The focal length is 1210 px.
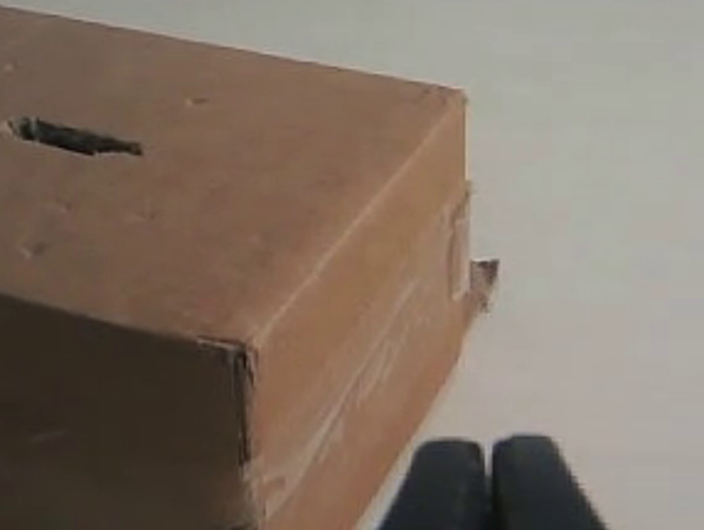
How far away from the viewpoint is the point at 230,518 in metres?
0.304

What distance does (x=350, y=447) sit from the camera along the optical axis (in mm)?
348

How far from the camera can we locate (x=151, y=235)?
31.0 cm

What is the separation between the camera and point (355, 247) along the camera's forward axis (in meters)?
0.315

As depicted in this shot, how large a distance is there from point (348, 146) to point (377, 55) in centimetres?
29.4

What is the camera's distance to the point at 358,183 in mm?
324

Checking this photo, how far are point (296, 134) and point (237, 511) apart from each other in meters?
0.107

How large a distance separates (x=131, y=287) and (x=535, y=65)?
36.3cm

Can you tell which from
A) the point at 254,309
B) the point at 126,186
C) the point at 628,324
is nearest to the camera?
the point at 254,309

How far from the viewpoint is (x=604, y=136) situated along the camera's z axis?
0.546 meters

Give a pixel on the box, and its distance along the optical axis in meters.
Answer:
(52, 314), 0.291 meters

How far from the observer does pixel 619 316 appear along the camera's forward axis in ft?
1.450

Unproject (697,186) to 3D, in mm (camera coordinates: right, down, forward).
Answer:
(148, -33, 508)

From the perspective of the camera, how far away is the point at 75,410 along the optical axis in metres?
0.307

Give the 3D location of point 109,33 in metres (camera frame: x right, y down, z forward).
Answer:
(-0.079, -0.077, 0.407)

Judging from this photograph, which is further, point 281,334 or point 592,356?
point 592,356

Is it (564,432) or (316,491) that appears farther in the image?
(564,432)

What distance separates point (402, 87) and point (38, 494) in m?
0.153
